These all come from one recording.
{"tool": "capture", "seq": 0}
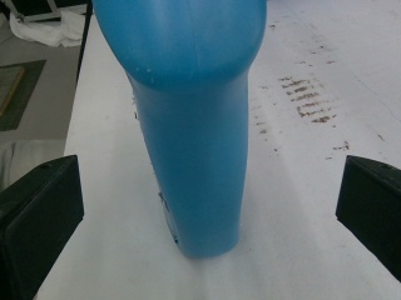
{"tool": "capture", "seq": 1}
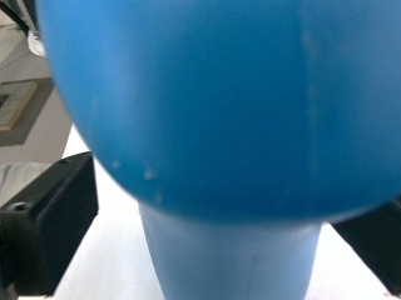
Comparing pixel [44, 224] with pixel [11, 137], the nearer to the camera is pixel [44, 224].
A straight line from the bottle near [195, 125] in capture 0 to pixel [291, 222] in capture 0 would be 14 centimeters long.
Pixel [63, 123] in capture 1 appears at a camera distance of 133 centimeters.
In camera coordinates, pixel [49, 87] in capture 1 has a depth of 157 centimeters.
